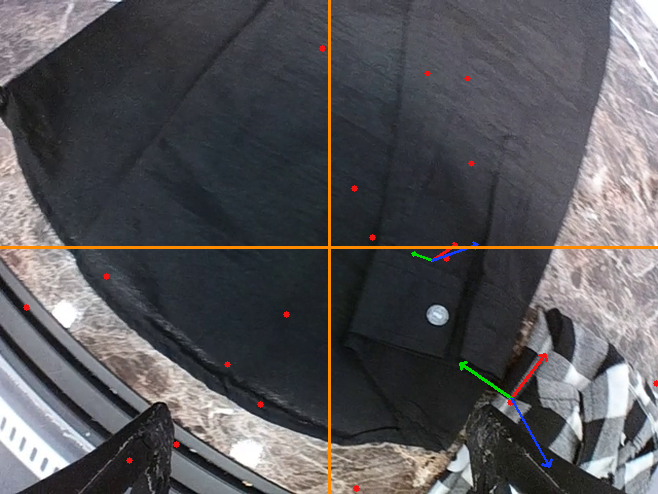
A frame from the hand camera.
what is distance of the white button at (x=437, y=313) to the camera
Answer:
roughly 195 mm
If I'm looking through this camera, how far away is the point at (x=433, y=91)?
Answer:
roughly 209 mm
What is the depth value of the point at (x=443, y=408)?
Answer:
roughly 194 mm
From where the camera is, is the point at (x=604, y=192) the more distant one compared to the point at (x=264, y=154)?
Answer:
yes
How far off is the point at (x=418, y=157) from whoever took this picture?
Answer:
roughly 203 mm
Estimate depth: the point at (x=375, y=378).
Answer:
roughly 192 mm
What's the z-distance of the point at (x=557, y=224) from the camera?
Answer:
roughly 217 mm
